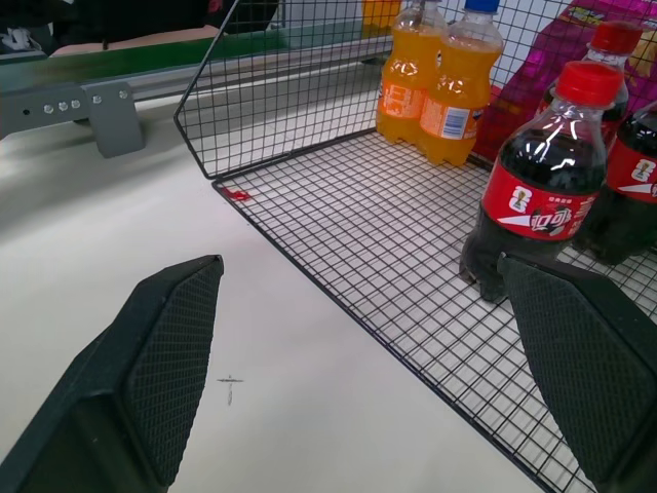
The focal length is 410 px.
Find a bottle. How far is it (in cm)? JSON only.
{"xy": [546, 179], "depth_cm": 23.0}
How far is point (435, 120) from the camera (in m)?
0.41
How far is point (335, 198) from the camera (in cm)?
37.6
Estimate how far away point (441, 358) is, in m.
0.25
